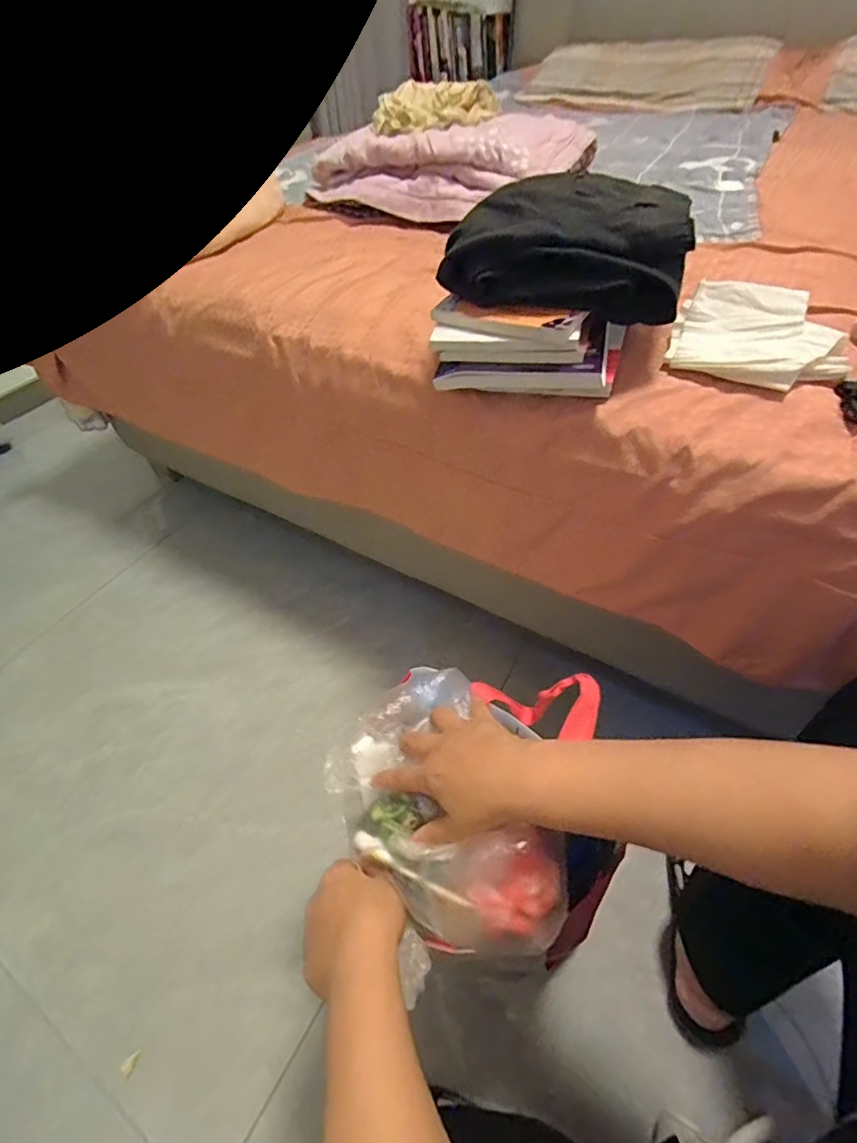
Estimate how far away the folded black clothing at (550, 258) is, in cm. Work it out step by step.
Opposite edges: (446, 240), (684, 271)
True span ≈ 23.5 cm
Apparent span = √((684 - 446)² + (271 - 240)²) = 240 px
Focal length ≈ 500 px
Depth = focal length · true span / apparent span = 500 · 23.5 / 240 = 49.0 cm
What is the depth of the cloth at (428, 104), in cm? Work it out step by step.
Opposite edges: (372, 116), (497, 99)
True span ≈ 22.9 cm
Apparent span = √((497 - 372)² + (116 - 99)²) = 126 px
Depth = focal length · true span / apparent span = 500 · 22.9 / 126 = 90.9 cm
